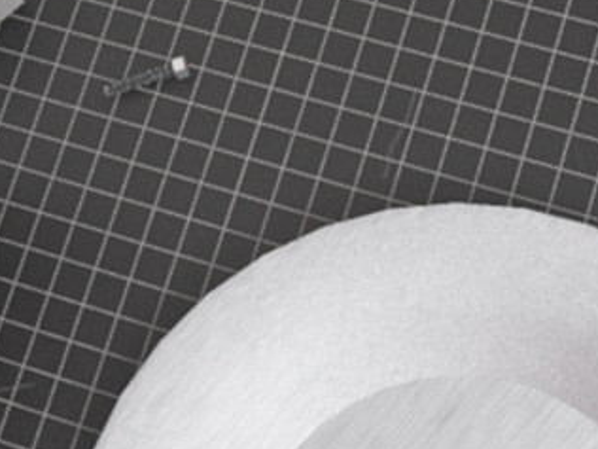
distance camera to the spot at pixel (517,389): 44.8 centimetres.
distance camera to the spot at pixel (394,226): 44.5 centimetres.
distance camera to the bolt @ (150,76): 48.2 centimetres.
